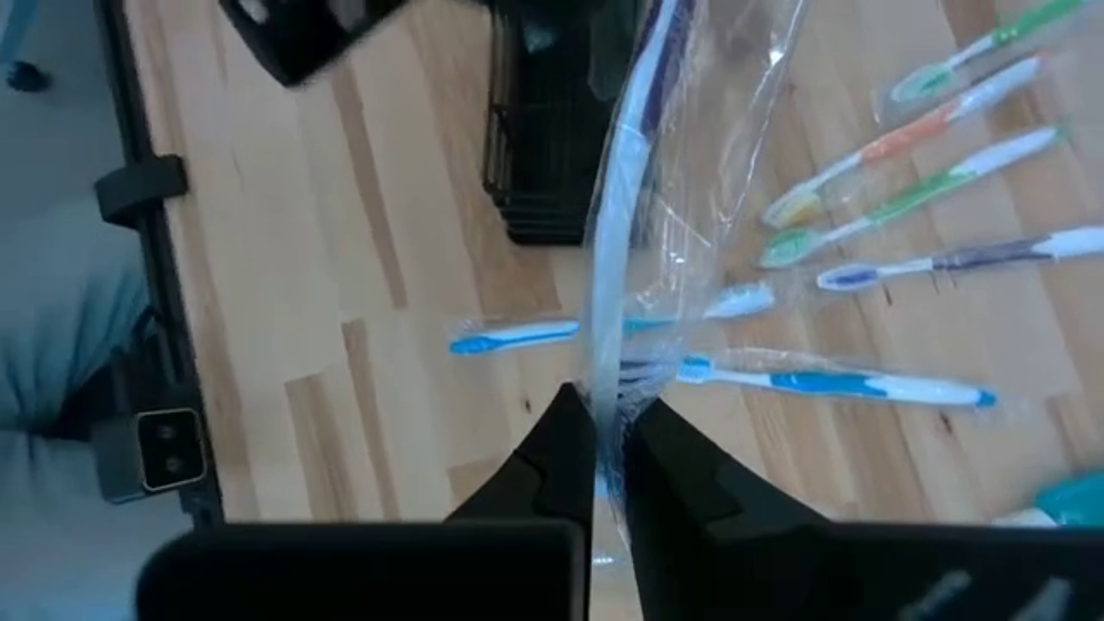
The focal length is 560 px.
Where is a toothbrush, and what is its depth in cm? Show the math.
Location: (796, 242)
Opposite edges: (761, 259), (1060, 130)
Size in the image = √((1060 - 761)² + (259 - 130)²) = 326 px
Real size ≈ 18.1 cm
Distance from the camera = focal length × real size / size in the image = 560 × 18.1 / 326 = 31.1 cm
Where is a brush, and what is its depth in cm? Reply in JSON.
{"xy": [1078, 242], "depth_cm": 30.6}
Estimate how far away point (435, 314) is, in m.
0.339
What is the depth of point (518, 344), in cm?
33.2
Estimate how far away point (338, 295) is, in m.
0.345
